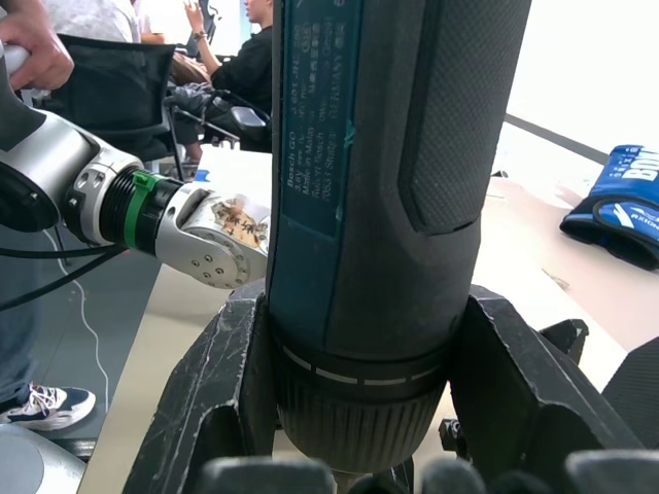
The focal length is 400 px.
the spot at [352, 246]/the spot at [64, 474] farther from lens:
spot at [64, 474]
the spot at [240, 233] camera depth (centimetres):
26.3
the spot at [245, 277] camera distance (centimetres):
27.2
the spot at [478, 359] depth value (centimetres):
7.2
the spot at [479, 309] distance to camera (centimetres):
7.3
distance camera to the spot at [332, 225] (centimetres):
6.0
